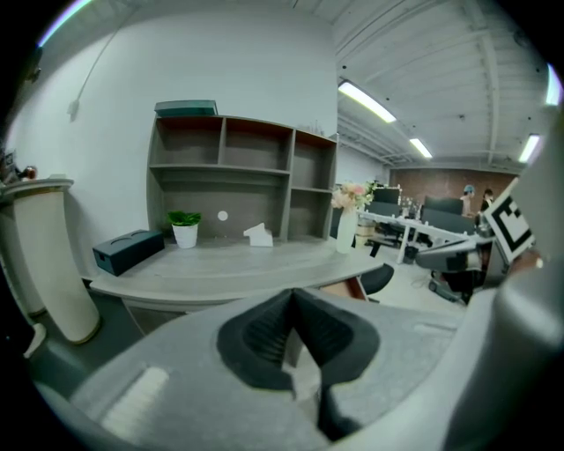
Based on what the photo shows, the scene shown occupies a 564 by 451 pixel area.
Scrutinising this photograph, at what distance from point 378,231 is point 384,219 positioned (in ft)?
7.383

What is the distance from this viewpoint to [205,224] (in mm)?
605

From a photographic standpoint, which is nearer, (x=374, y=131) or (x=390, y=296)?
(x=390, y=296)

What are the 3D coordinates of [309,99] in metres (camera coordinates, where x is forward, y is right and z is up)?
(0.620, 0.135, 0.737)

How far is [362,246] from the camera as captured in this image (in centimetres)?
265.7

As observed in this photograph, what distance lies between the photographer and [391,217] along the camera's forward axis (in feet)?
6.509

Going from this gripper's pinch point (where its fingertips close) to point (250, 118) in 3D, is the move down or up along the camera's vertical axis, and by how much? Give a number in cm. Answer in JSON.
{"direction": "up", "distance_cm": 49.2}

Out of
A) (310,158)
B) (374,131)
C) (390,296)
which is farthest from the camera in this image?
(374,131)

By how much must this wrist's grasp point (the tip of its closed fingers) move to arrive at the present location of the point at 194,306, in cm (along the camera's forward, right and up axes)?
(15.5, -24.4, -16.1)

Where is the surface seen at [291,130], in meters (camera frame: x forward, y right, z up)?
(0.543, 0.019, 0.427)

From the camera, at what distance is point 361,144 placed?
3.250 m

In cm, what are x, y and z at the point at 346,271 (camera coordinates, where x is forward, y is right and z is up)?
(40.7, 19.9, -16.3)

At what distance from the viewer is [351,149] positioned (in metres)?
3.519

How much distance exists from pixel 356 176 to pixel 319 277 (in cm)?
429.3

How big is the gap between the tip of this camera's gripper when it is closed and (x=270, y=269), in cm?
31.7

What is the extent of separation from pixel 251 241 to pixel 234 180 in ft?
1.009

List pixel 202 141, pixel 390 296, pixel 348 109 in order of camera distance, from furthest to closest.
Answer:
pixel 348 109
pixel 390 296
pixel 202 141

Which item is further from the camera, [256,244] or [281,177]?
[281,177]

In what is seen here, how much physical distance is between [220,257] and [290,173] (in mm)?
447

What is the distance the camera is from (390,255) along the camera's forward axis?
7.106 ft

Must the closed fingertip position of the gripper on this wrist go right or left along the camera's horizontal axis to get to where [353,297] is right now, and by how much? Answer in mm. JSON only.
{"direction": "right", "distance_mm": 269}

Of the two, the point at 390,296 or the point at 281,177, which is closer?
the point at 281,177

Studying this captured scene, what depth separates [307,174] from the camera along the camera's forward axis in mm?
732

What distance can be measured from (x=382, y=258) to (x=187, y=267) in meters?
2.709

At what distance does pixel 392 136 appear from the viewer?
2.429m

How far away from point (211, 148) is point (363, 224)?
2.938m

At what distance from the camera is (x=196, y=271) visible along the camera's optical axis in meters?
0.338
